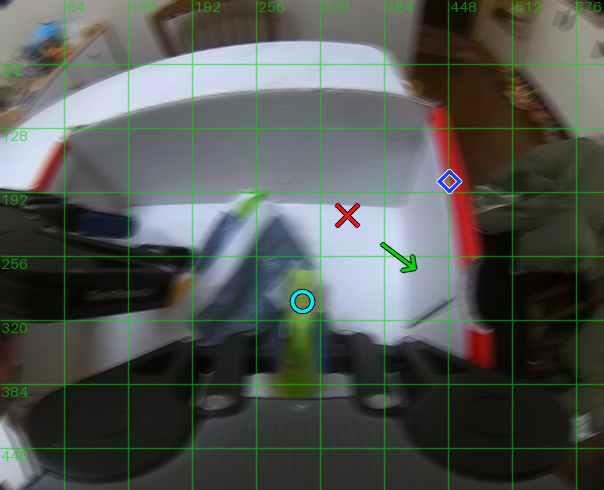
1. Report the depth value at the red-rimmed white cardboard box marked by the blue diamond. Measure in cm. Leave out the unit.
11.5
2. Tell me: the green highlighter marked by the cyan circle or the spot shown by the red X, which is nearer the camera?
green highlighter marked by the cyan circle
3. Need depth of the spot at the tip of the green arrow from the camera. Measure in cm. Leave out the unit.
17.5
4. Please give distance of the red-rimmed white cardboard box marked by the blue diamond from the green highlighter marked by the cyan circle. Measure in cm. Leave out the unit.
9.4
